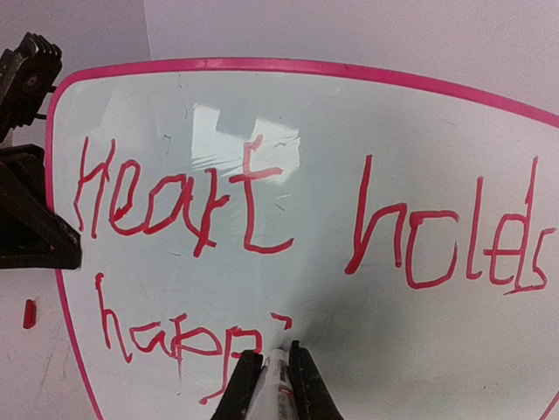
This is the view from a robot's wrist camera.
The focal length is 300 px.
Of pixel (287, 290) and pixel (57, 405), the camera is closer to pixel (287, 290).
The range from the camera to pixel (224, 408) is 2.4 in.
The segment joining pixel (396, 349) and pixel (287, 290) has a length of 2.4 in.
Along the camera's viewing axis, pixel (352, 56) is 16.7 in out.
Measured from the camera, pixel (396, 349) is 5.0 in away.
